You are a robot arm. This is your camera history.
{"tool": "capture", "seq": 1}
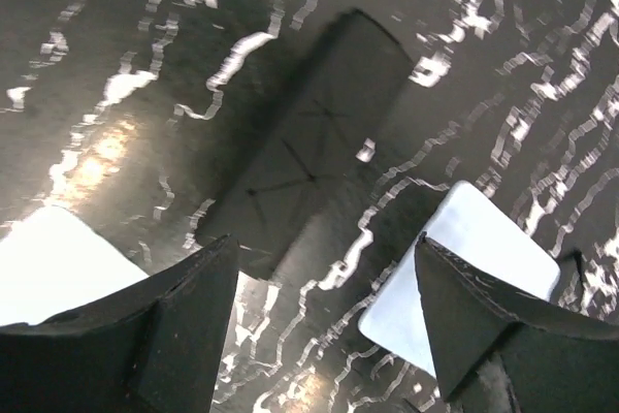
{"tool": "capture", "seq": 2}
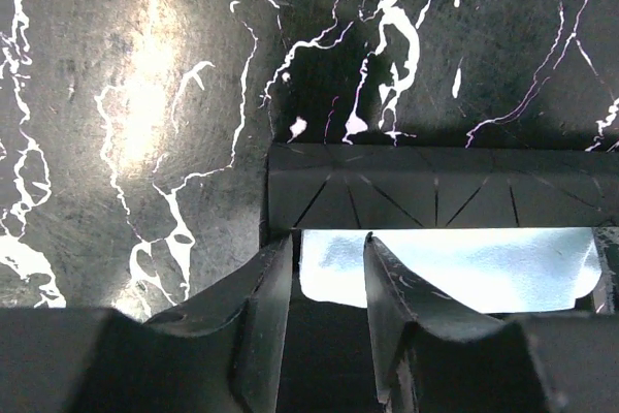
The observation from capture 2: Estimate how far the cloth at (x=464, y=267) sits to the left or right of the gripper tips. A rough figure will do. 56 millimeters right.
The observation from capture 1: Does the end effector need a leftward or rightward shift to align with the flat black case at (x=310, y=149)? Left.
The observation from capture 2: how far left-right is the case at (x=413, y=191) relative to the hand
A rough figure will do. 29 millimeters right.
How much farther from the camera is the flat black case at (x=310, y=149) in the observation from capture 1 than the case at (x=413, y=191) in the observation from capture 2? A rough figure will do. 98 millimeters.
